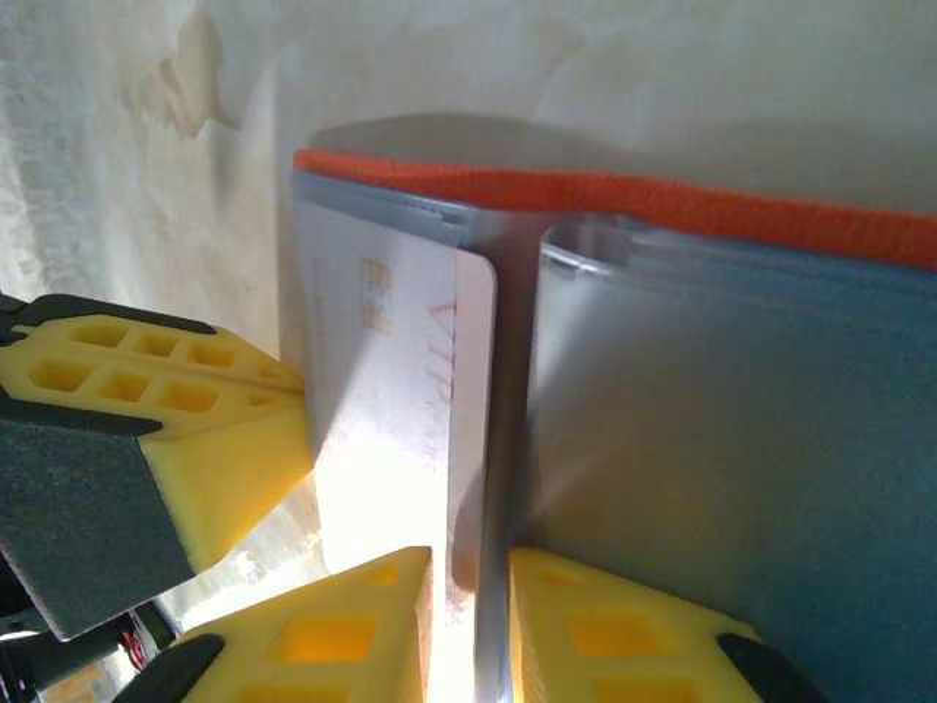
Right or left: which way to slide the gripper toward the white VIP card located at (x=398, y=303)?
I'm going with left.

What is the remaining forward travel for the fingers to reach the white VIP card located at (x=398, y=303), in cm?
Estimated 1.4 centimetres.

